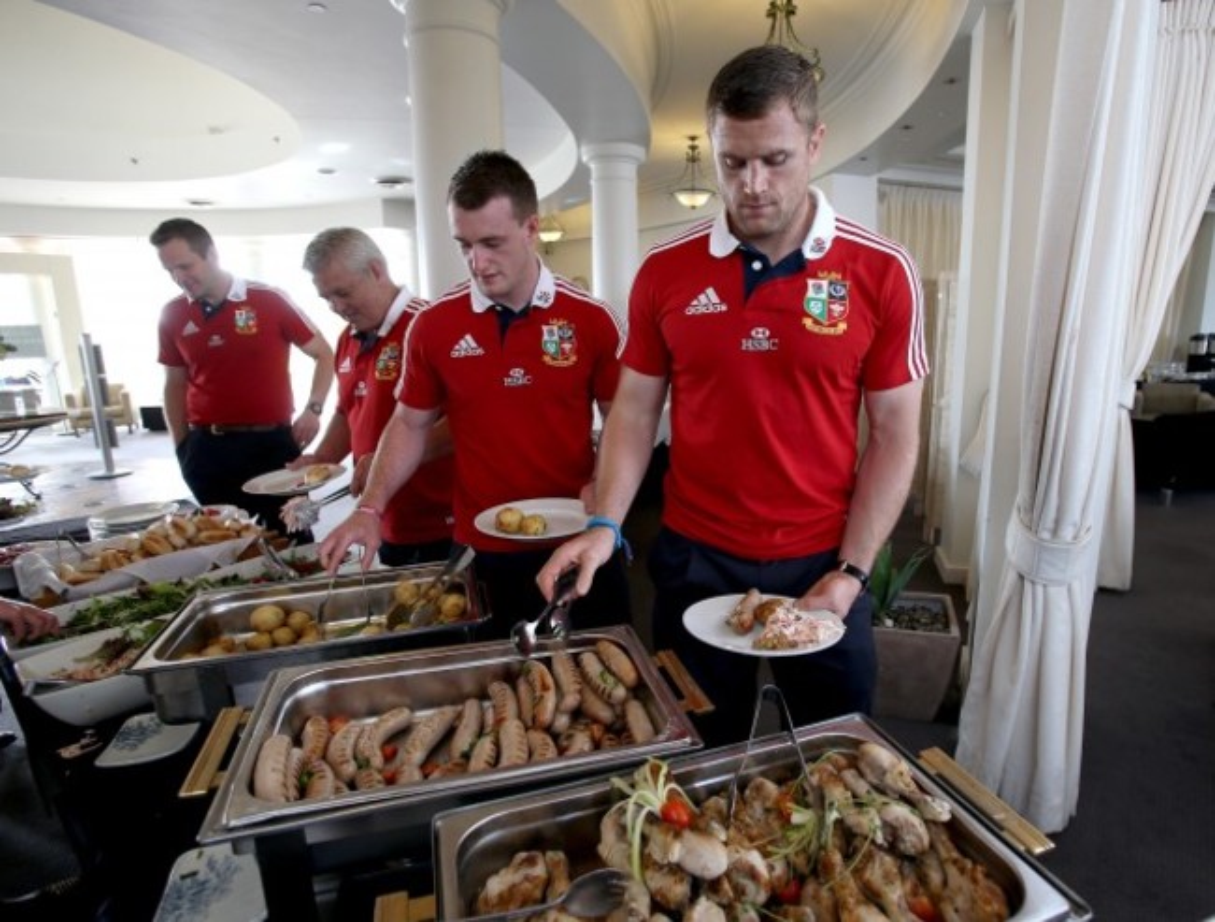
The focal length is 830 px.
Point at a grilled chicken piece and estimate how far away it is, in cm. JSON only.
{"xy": [898, 780], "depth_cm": 82.9}
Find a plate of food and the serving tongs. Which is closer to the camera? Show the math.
Plate of food: at (761, 625), depth: about 108.0 cm
Serving tongs: at (787, 726), depth: about 86.8 cm
Depths: 86.8 < 108.0
Closer to the camera: serving tongs
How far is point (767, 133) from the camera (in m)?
1.063
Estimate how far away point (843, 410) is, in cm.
124.5
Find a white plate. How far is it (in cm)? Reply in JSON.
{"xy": [744, 644], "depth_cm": 103.1}
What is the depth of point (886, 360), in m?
1.206
